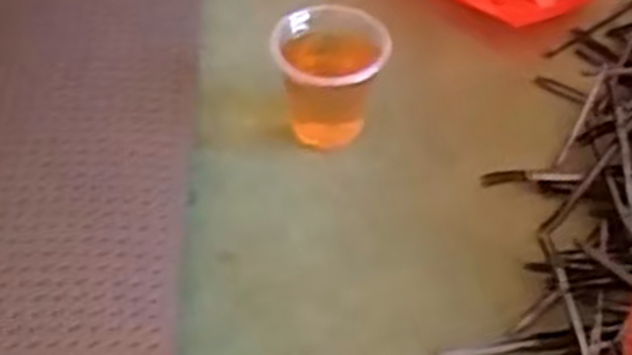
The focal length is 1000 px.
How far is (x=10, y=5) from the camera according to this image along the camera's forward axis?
0.631 metres

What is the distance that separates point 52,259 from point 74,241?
1.4 centimetres

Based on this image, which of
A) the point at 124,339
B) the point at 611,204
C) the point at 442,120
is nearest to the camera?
the point at 124,339

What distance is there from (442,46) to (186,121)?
0.589 feet

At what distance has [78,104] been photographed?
0.558 meters

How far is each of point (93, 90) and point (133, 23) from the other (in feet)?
0.212

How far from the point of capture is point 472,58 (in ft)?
2.059

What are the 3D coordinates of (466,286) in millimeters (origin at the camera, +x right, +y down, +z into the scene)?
(76, 55, 502)

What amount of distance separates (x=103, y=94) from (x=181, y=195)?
82mm

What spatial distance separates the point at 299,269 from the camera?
51.2cm

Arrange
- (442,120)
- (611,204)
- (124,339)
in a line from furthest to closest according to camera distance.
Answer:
(442,120), (611,204), (124,339)

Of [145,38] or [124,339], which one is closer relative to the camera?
[124,339]

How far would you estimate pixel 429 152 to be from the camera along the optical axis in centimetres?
56.7

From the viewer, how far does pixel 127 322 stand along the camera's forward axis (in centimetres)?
46.2

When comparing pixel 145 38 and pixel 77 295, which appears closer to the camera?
pixel 77 295

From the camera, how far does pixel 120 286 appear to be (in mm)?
479

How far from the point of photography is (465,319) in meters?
0.489

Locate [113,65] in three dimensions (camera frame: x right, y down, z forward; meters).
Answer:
(-0.116, -0.065, 0.578)

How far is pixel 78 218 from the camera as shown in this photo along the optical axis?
1.664ft

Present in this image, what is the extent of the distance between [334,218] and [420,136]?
81mm

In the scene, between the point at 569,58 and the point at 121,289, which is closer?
the point at 121,289

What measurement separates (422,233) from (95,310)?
0.170 metres

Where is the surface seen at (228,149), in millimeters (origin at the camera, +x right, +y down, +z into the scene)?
(-49, -16, 565)
